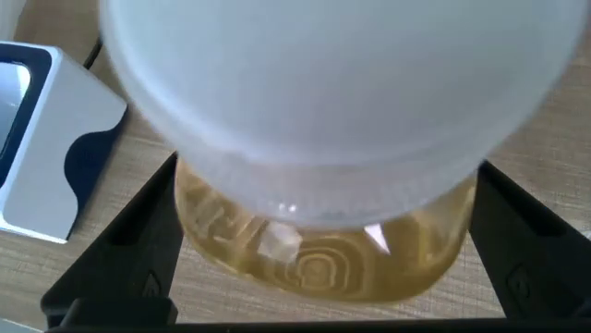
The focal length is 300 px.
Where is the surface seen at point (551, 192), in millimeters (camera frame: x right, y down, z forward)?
(170, 18, 197)

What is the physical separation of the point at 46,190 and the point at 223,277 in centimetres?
12.0

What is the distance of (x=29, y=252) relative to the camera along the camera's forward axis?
0.215 meters

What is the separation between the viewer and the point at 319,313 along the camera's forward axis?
18.0 cm

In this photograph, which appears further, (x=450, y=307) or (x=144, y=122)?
(x=144, y=122)

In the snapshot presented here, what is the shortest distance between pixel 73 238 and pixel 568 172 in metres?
0.348

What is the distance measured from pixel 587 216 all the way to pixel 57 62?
340 millimetres

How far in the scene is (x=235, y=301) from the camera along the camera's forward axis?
0.189 m

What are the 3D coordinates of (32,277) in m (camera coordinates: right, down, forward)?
(-0.182, 0.078, 0.208)

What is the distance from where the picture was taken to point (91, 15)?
27.9 cm

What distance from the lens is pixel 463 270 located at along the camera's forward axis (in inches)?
7.15

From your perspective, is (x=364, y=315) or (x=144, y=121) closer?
(x=364, y=315)

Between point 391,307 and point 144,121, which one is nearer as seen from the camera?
point 391,307

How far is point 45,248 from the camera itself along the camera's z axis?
8.48 inches

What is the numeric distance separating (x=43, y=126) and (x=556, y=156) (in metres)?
0.331

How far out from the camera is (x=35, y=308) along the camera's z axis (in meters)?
0.198

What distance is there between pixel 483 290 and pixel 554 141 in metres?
0.121

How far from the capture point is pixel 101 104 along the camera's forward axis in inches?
8.20

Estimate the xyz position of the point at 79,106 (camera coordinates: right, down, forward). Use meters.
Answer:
(-0.139, -0.038, 0.194)

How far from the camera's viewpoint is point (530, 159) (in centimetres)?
20.7

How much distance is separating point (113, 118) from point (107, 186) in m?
0.051
